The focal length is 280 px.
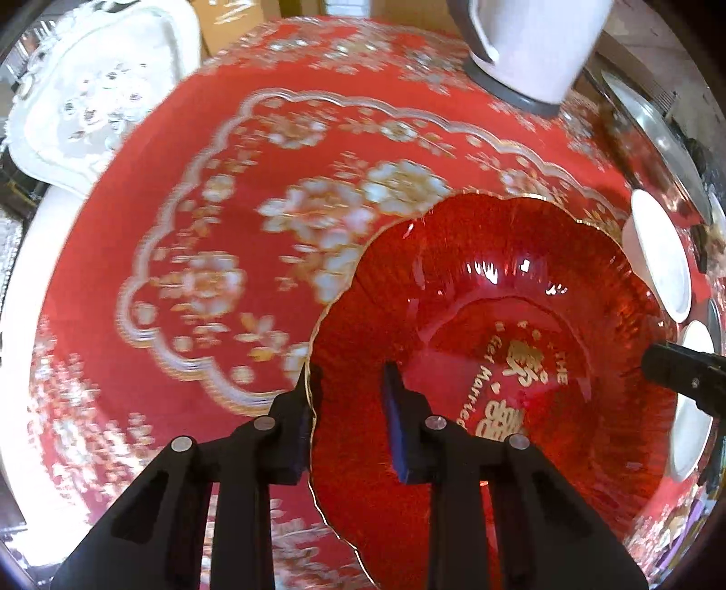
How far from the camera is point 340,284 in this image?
170mm

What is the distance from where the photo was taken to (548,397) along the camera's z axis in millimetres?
120

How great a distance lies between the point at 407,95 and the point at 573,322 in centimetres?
24.7

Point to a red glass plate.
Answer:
(499, 317)

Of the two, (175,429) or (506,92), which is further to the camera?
(506,92)

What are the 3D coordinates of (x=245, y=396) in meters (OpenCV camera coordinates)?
(-0.063, 0.060, 0.153)

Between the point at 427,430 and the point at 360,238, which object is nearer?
the point at 427,430

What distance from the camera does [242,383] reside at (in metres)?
0.156

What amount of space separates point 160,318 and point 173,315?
0.012 m

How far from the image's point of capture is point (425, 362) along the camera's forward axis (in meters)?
0.133

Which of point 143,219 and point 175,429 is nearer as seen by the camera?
point 175,429

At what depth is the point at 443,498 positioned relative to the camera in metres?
0.045

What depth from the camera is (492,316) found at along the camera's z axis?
0.139 metres

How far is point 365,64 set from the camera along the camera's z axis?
0.797 feet

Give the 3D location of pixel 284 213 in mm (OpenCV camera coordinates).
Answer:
(-45, -58, 185)

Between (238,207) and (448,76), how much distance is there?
0.924 ft

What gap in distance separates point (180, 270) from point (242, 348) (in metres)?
0.078

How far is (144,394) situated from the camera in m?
0.153

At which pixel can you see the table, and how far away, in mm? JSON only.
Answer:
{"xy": [190, 253], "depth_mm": 180}
